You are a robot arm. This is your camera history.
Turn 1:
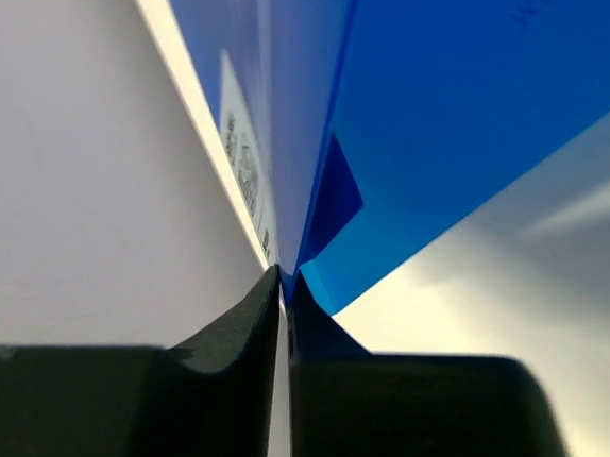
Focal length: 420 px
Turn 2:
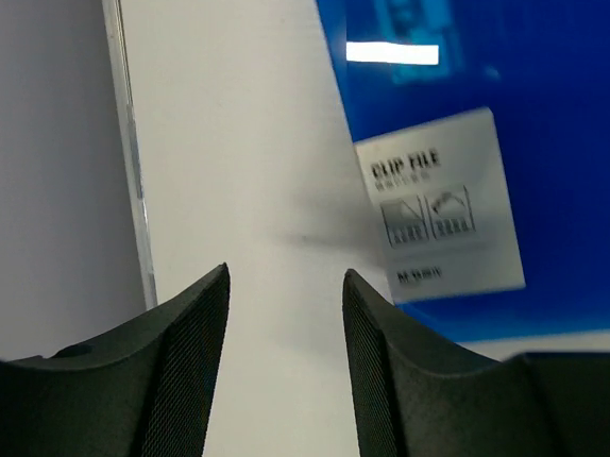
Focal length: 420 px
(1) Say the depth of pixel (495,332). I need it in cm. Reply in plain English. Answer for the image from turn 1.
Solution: Approximately 16.5cm.
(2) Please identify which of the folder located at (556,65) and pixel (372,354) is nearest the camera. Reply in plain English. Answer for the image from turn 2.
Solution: The closer one is pixel (372,354).
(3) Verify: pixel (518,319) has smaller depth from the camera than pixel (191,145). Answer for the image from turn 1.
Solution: Yes
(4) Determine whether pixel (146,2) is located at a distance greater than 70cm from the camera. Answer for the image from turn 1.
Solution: No
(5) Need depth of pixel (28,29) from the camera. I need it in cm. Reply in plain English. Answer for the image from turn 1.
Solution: The camera is 32.8cm from pixel (28,29).
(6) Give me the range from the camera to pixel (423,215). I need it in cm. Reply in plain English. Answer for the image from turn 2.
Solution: I'd say 17.8cm.
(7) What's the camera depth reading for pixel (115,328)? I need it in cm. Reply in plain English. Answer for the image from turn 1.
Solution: 29.6cm from the camera.
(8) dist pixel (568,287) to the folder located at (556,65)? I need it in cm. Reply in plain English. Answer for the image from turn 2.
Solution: They're about 8.7cm apart.
